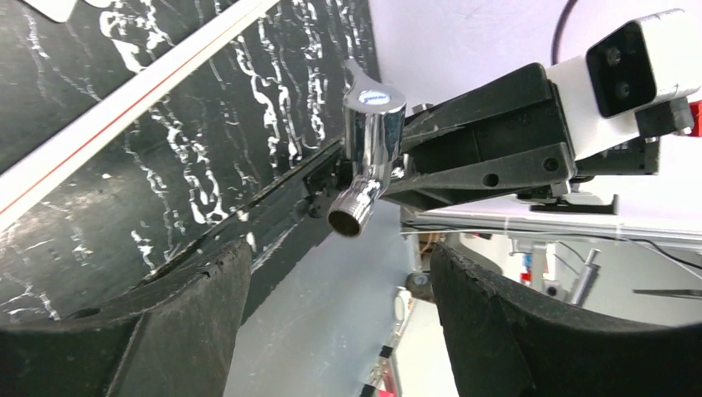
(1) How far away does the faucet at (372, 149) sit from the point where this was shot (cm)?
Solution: 16 centimetres
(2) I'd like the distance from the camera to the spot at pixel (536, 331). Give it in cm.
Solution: 7 centimetres
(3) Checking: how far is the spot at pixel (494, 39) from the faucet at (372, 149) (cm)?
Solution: 63 centimetres
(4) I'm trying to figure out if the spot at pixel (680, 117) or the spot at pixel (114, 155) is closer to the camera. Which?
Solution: the spot at pixel (680, 117)
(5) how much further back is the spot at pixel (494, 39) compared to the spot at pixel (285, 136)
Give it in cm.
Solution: 17 centimetres
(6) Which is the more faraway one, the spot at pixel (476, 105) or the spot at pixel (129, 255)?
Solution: the spot at pixel (129, 255)
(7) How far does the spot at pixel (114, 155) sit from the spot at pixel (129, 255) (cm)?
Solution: 9 centimetres
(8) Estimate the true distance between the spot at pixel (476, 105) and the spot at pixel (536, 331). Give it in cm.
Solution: 17 centimetres
